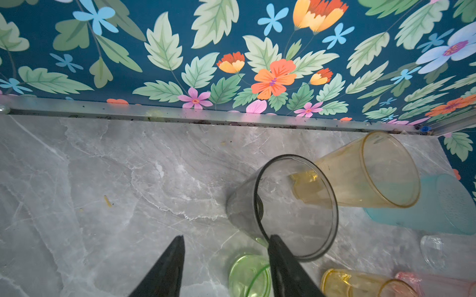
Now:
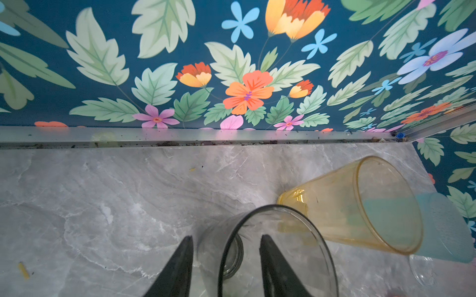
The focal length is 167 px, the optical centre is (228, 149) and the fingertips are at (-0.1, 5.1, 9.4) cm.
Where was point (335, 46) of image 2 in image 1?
[352, 37]
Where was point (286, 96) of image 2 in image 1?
[307, 83]
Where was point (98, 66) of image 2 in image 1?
[162, 55]
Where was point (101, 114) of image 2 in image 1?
[155, 94]
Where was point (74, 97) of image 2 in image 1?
[139, 79]
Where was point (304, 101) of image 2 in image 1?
[324, 88]
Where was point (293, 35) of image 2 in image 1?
[315, 28]
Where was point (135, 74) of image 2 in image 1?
[186, 61]
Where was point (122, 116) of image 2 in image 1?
[169, 97]
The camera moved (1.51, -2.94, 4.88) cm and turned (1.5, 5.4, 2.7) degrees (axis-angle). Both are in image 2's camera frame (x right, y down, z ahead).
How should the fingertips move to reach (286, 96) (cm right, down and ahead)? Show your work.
In image 1: (307, 83)
Lens distortion: small
Corrected for the turn = (307, 83) rotated by (-1.5, -5.4, -2.7) degrees = (285, 87)
Shift in y = 87 - 96 = -9 px, too small to triangulate
Estimated depth ≈ 25.8 cm
Right of the camera ≈ 9.1 cm
Down from the camera ≈ -7.8 cm
From the fingertips = (right, down, depth) - fingertips = (9.1, -7.8, 25.8) - (-0.1, 5.1, 9.4) = (9.2, -12.9, 16.4) cm
Between the fingers? no
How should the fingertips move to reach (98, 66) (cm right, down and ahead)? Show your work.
In image 1: (162, 55)
Lens distortion: small
Corrected for the turn = (162, 55) rotated by (-1.5, -5.4, -2.7) degrees = (140, 60)
Shift in x = 140 - 98 = 42 px
Pixels from centre = 140 - 228 = -88 px
Depth = (focal length × move right - pixels from centre × move ahead) / shift = (167 × 1.51 - (-88) × 4.88) / 42 = (252.17 - (-429.44)) / 42 = 681.61 / 42 = 16.2 cm
Right of the camera ≈ -12.6 cm
Down from the camera ≈ -7.6 cm
From the fingertips = (right, down, depth) - fingertips = (-12.6, -7.6, 16.2) - (-0.1, 5.1, 9.4) = (-12.5, -12.7, 6.8) cm
Between the fingers? no
